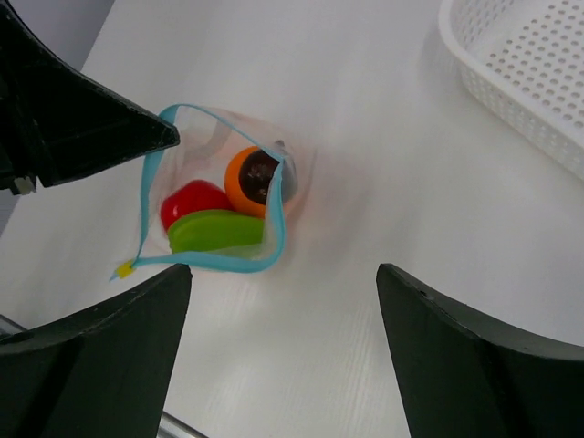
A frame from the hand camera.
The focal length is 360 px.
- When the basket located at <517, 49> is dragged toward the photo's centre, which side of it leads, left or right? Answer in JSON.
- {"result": "left"}
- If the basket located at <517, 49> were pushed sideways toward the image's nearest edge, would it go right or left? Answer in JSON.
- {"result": "right"}
